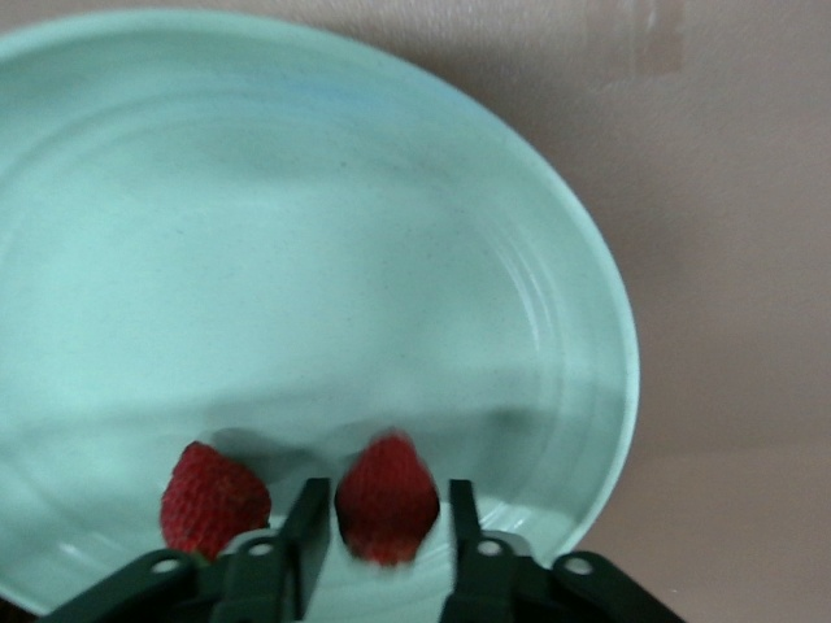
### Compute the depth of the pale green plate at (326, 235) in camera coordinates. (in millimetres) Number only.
129

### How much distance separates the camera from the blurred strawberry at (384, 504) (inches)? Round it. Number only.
5

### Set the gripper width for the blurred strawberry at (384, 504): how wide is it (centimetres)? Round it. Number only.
3

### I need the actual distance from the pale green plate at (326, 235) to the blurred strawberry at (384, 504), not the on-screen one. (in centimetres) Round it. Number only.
7

